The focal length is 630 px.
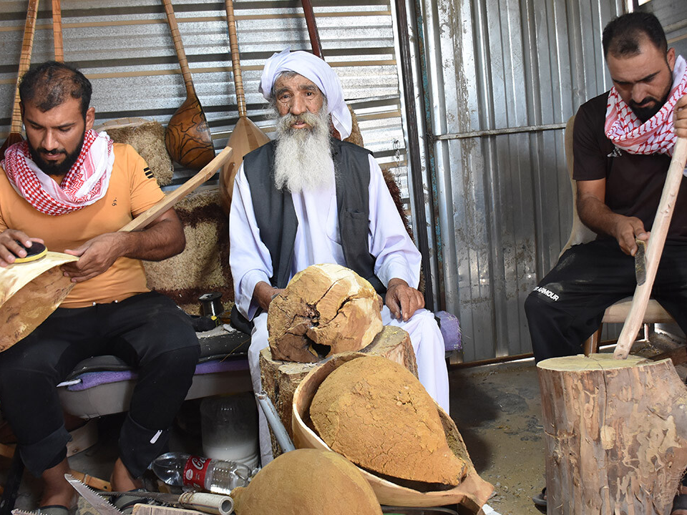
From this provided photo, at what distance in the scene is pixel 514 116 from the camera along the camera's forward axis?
14.1 ft

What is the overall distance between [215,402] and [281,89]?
162cm

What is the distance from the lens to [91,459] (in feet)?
11.7

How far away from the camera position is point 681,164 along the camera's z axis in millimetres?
2293

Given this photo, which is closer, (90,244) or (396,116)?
(90,244)

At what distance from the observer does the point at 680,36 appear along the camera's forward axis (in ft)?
13.4

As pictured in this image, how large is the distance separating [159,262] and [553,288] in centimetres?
223

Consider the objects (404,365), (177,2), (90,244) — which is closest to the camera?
(404,365)

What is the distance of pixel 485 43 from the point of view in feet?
13.9

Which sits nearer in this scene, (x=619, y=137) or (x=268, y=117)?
(x=619, y=137)

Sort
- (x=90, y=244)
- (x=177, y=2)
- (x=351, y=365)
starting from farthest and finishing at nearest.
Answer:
(x=177, y=2)
(x=90, y=244)
(x=351, y=365)

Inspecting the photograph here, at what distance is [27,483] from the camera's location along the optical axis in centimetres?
324

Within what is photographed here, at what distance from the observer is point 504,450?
3228 mm

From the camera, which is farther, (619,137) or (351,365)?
(619,137)

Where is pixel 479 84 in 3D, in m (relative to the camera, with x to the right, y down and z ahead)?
(0.92, -1.18, 4.27)

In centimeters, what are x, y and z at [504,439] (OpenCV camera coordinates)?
(86, 97, 334)

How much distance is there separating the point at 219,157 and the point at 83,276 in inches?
30.8

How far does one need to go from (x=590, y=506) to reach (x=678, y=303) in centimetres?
99

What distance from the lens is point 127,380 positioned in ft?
9.82

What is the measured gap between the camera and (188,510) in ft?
4.42

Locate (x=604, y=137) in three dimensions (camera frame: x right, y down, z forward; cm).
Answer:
(127, -58, 302)

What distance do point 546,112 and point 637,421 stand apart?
282 cm

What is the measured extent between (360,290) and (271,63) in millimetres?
1676
